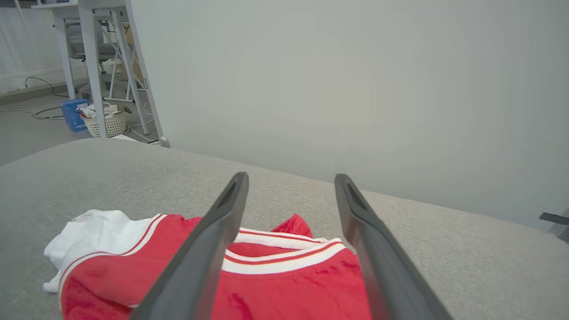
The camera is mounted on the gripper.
Estimate how far from the lens the surface at <487, 14> is.
A) 34.9cm B) 70.6cm C) 142.5cm D) 17.3cm
A

What depth does the camera see the surface at <305, 150> at?
A) 29.8cm B) 248.3cm C) 122.5cm D) 60.4cm
D

The surface at <451, 102> is it farther from camera than the surface at <477, 32>?
A) No B) Yes
B

Which one is closer to the lens, the surface at <227, 65> or the surface at <426, 11>, in this image?
A) the surface at <227, 65> B) the surface at <426, 11>
B

Quick check: how far is the surface at <305, 150> from the surface at <487, 14>?
A) 21.5cm B) 44.1cm
B

For this image, determine the depth of the surface at <427, 123>.
A) 186.4cm B) 45.9cm C) 375.8cm D) 92.5cm
B

In three-dimensional space, how far apart are the surface at <427, 123> and the surface at <426, 11>?
A) 21.1cm B) 13.9cm
A

